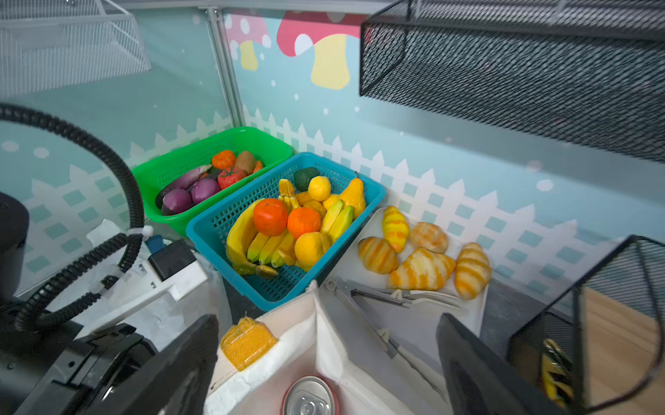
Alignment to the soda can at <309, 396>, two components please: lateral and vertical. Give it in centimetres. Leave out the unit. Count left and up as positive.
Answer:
1.8, -20.5
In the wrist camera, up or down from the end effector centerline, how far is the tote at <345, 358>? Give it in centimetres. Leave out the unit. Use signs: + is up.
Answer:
-13.9
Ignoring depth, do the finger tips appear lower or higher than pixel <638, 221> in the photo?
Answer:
lower
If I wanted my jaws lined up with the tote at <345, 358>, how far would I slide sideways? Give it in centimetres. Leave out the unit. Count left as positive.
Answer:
-1.9
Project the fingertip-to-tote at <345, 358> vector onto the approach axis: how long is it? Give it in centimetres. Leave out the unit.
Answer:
7.1
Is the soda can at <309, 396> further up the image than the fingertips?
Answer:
no
